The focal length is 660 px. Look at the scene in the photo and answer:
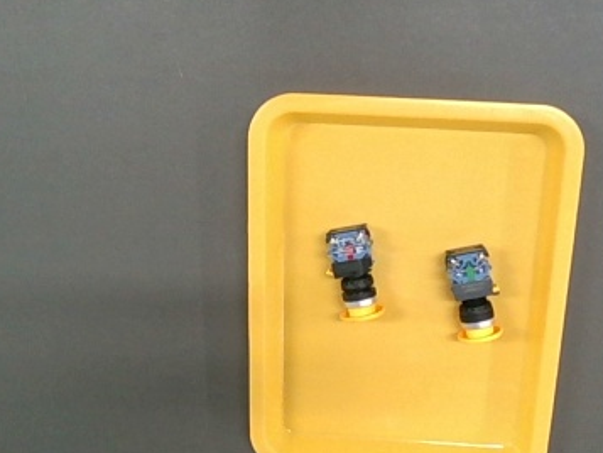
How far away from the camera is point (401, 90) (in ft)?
1.755

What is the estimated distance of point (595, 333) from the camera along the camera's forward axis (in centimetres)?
54.3

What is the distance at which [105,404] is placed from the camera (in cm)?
63.2

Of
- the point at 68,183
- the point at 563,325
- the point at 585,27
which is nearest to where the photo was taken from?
the point at 585,27

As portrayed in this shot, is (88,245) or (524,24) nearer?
(524,24)

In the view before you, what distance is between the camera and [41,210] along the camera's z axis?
0.606 metres

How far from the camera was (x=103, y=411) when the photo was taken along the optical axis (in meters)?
0.634

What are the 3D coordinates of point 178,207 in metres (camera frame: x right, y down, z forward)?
(-0.106, -0.016, 0.585)

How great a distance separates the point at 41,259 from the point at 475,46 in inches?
16.63

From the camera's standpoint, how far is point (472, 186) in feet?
1.764

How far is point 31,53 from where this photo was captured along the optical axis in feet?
1.906

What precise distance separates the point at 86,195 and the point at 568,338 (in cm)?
44.1

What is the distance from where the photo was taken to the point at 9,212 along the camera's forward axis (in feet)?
2.007

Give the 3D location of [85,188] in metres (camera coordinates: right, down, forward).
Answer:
(-0.188, -0.032, 0.596)

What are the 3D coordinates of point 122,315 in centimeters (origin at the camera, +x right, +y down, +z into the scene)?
(-16.3, 8.2, 61.2)

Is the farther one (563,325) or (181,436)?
(181,436)

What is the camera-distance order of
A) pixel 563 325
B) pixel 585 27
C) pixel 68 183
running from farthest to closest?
pixel 68 183, pixel 563 325, pixel 585 27

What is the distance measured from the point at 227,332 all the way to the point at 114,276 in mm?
114

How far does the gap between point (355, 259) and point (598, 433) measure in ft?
0.910

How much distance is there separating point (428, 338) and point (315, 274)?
0.378ft

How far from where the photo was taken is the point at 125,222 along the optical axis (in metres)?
0.595

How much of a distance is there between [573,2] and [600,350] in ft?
0.951

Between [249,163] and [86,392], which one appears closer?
[249,163]
